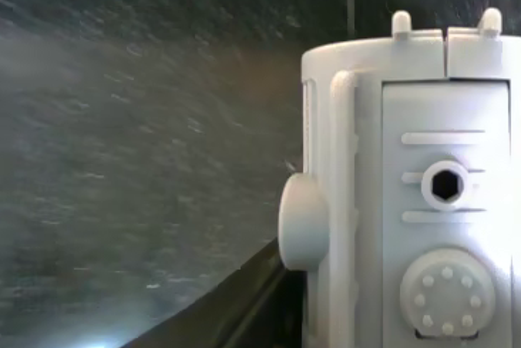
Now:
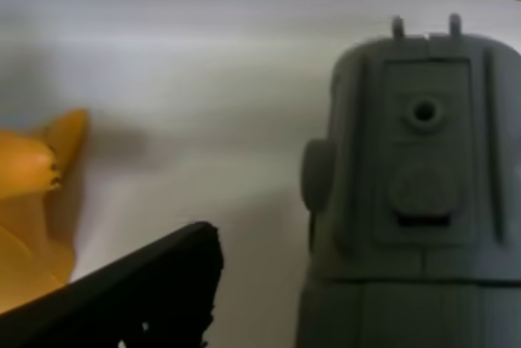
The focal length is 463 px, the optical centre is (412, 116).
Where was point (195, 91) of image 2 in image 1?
out of view
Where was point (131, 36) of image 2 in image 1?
out of view
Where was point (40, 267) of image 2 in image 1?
out of view
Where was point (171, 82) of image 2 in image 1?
out of view
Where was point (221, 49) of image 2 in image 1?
out of view
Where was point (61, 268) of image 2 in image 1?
out of view
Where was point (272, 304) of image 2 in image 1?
out of view
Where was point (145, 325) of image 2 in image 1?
on the gripper
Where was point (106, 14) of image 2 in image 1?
out of view
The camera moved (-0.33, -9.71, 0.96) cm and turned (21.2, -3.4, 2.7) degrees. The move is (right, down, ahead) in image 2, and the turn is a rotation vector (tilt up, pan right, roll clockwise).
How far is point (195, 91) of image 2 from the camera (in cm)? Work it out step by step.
In image 1: out of view, so can't triangulate
Depth ≈ 17.2 cm
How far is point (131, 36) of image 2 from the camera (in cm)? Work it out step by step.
In image 1: out of view, so can't triangulate
Depth ≈ 18.9 cm
